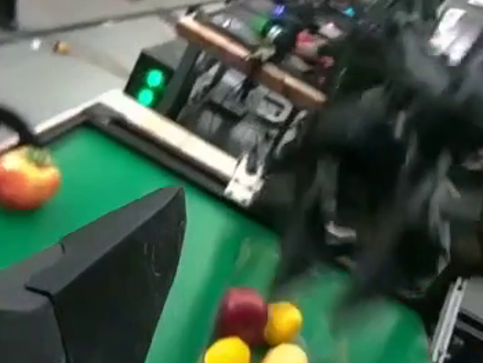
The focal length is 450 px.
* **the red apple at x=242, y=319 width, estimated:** 0.060m
